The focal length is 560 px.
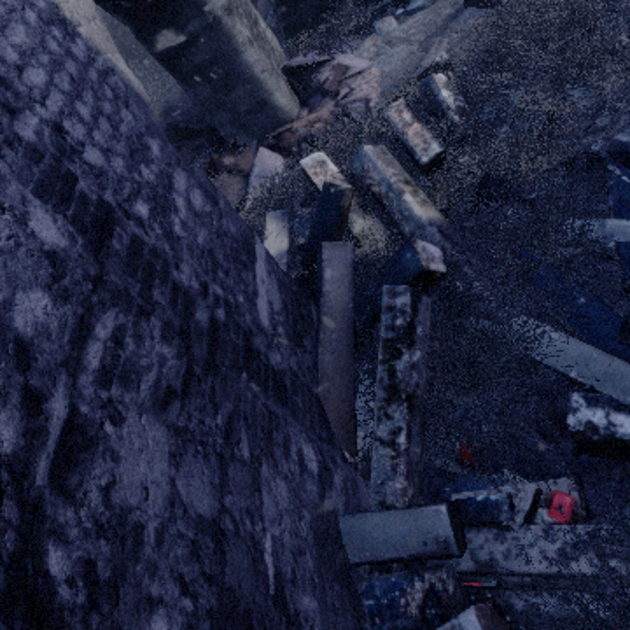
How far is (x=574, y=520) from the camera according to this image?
269 cm

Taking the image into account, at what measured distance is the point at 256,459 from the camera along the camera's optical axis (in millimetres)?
2479

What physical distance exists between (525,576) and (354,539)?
2.39 ft

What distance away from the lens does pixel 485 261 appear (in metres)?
3.47

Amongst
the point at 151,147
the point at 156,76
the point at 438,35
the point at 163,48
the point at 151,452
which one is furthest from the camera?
the point at 156,76

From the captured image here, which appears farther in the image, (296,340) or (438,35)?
(438,35)

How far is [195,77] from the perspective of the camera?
5419mm

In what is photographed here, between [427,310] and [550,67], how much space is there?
88.7 inches

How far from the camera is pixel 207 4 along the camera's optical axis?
4.92m

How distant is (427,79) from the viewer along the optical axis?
441 centimetres

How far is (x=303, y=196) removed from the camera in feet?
14.9

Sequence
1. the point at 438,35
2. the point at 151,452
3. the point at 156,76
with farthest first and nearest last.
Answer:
the point at 156,76 → the point at 438,35 → the point at 151,452

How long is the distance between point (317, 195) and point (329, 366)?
172 cm

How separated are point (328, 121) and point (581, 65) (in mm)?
2263

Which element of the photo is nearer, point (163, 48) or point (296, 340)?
point (296, 340)

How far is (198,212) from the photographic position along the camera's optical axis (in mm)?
2752

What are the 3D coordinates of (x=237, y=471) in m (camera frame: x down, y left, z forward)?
(0.60, 0.32, 2.30)

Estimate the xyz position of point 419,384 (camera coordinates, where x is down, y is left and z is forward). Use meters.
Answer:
(0.34, -0.54, 3.07)

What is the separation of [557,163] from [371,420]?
79.3 inches

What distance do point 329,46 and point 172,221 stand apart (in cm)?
494

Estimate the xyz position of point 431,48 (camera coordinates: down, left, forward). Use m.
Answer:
(-2.76, -1.19, 5.51)

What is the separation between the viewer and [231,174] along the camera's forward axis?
5896 millimetres

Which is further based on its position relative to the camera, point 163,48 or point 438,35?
point 438,35
